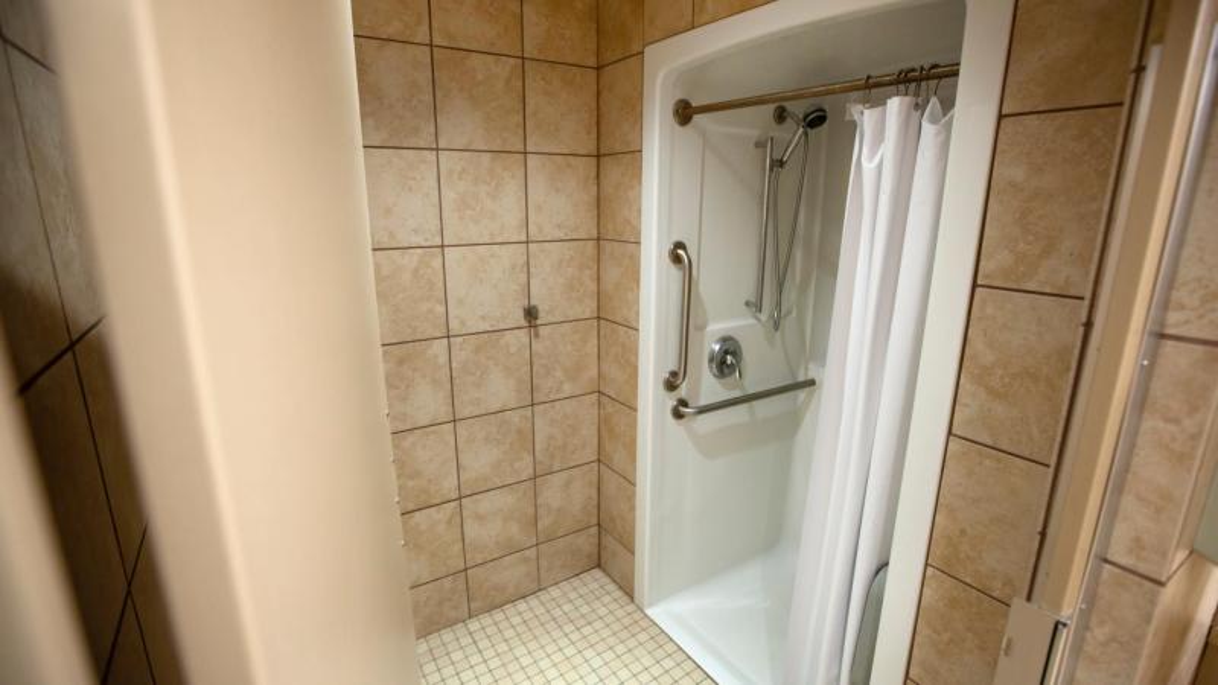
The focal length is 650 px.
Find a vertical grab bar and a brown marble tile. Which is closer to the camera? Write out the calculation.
Vertical grab bar: pixel (685, 299), depth ≈ 215.8 cm
Brown marble tile: pixel (1043, 200), depth ≈ 121.5 cm
Depths: 121.5 < 215.8
Closer: brown marble tile
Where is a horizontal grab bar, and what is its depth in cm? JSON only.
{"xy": [742, 399], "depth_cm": 234.9}
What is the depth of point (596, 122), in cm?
227.7
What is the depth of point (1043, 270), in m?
1.229
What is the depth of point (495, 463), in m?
2.351
